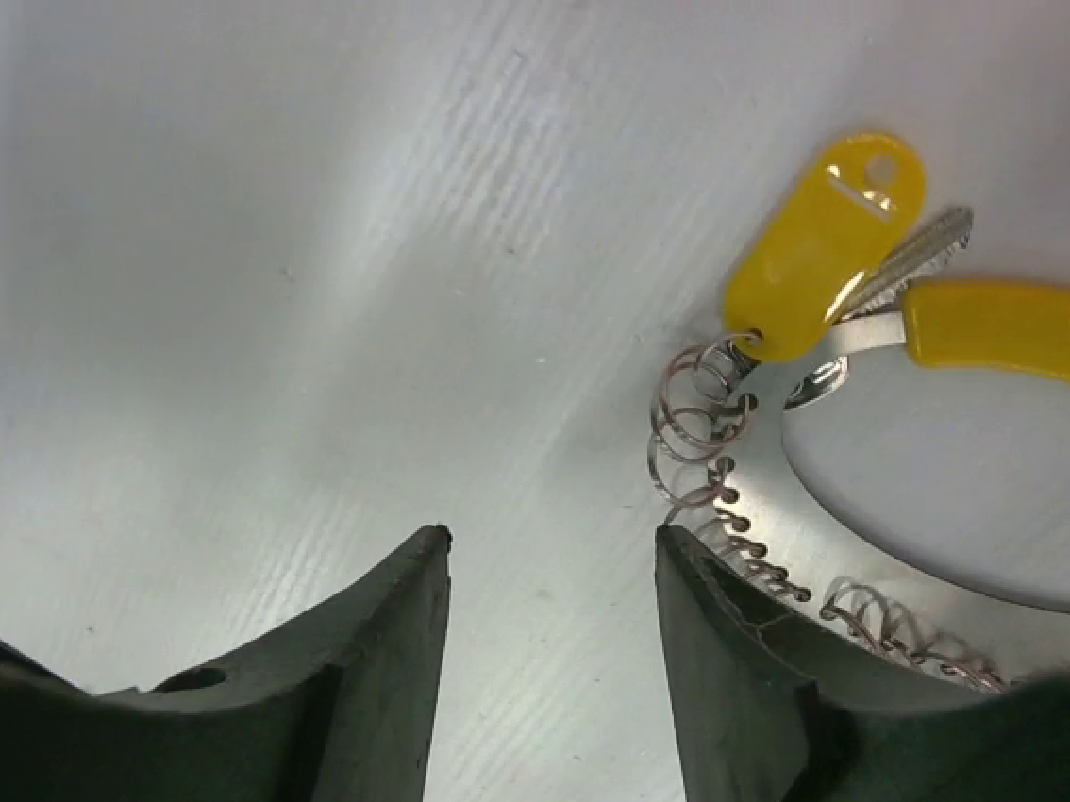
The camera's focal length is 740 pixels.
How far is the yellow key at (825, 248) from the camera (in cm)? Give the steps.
Physical size ~ 2.1 cm
Endpoints: (779, 212), (862, 278)
Apparent size = sqrt((862 - 779)**2 + (278 - 212)**2) = 106 px
Depth = focal length * physical size / apparent size = 740 * 2.1 / 106 = 14.7 cm
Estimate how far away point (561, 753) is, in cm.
22.6
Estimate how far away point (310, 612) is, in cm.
9.8
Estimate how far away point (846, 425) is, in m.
0.165
